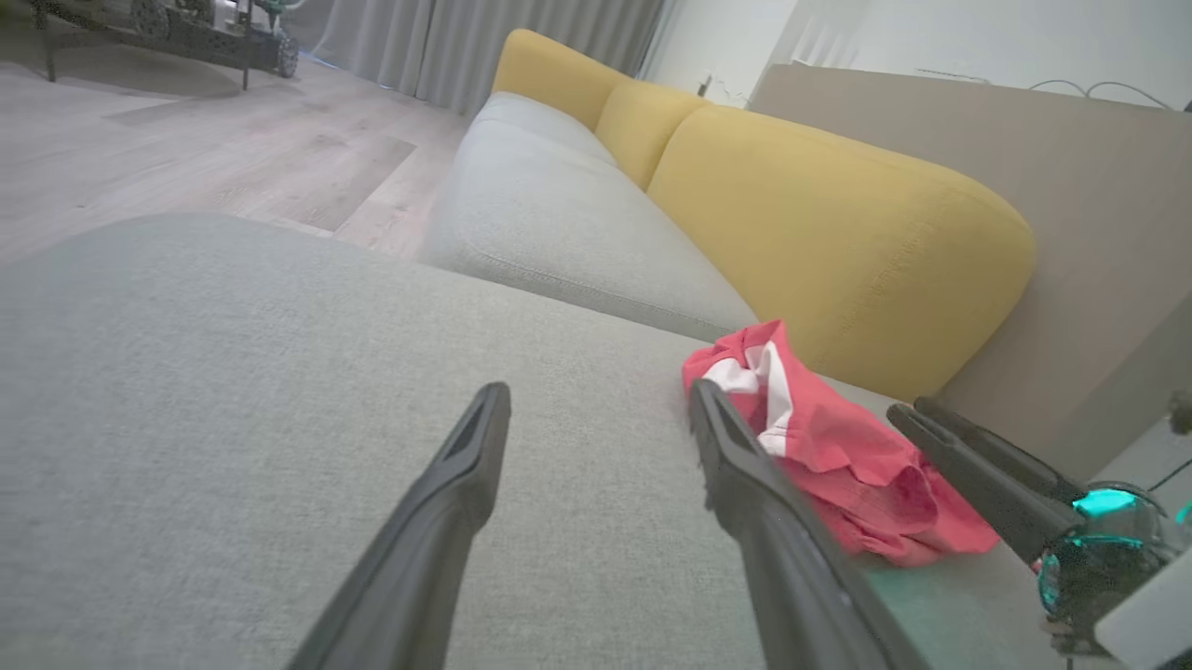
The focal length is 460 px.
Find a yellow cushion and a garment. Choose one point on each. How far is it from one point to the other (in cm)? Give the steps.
Yellow cushion: at (867, 247), depth ≈ 70.3 cm
Garment: at (896, 513), depth ≈ 28.8 cm
Difference across the image ≈ 35.4 cm
Depth difference = 70.3 − 28.8 = 41.5 cm
Straight-line distance = √(difference across the image² + depth difference²) = √(35.4² + 41.5²) = 54.5 cm
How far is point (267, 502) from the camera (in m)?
0.185
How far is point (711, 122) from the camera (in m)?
1.336
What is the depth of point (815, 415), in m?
0.274
